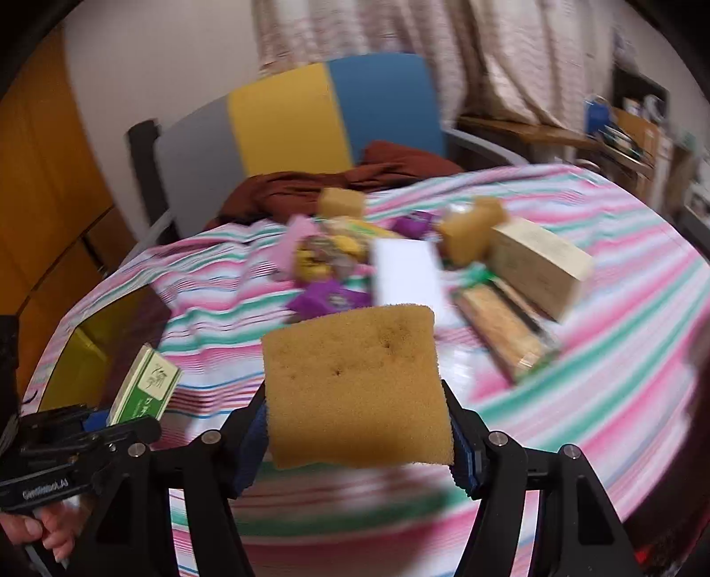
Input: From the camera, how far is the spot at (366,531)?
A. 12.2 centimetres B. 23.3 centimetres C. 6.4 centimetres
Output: A.
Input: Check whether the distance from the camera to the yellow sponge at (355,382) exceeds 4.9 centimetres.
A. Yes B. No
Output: A.
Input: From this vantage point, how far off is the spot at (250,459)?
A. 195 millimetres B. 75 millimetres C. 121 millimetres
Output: B.
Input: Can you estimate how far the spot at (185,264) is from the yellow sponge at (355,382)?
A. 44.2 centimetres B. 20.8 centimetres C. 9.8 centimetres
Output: A.
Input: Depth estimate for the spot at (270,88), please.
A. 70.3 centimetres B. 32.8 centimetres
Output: A.
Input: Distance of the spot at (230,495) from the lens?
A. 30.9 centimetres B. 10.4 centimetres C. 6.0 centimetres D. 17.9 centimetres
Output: C.
